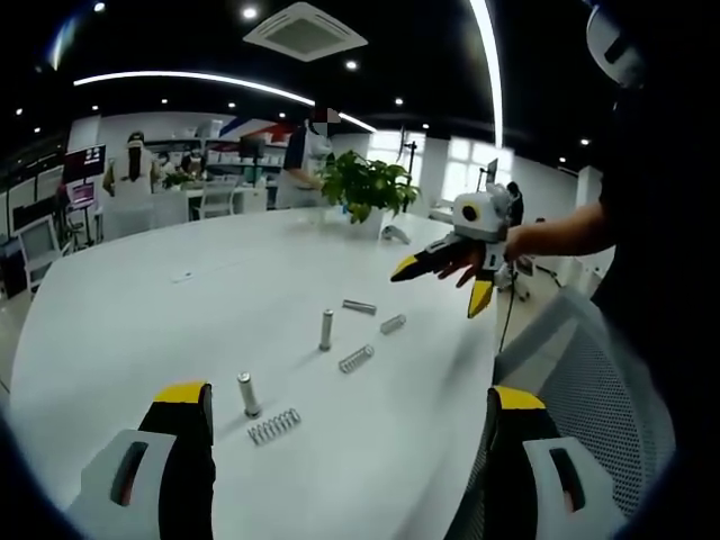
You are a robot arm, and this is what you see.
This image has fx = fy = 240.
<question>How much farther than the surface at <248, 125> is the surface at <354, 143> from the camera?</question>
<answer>Approx. 1.1 m.</answer>
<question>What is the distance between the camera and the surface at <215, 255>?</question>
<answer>Approx. 0.6 m.</answer>
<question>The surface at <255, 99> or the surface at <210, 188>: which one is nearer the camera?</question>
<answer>The surface at <210, 188>.</answer>
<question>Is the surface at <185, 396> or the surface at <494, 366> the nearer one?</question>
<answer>The surface at <185, 396>.</answer>
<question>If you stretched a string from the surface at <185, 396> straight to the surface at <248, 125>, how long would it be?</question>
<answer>Approx. 6.0 m.</answer>
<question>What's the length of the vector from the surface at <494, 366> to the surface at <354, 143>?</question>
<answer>Approx. 6.1 m.</answer>
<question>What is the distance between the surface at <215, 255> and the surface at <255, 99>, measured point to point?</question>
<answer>Approx. 5.6 m.</answer>
